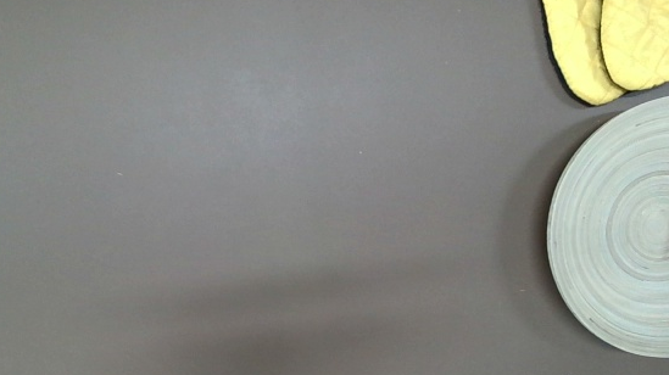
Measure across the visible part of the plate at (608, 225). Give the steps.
True size ≈ 25.9 cm
Edges: (608, 122), (608, 342)
Size in the image = 342 − 122 = 220 px
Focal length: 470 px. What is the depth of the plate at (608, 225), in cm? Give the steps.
Distance = focal length × true size / size in the image = 470 × 25.9 / 220 = 55.3 cm
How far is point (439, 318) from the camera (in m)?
0.57
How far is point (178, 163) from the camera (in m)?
0.54
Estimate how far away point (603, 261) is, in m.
0.55
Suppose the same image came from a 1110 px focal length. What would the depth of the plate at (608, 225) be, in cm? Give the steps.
Distance = focal length × true size / size in the image = 1110 × 25.9 / 220 = 130.7 cm
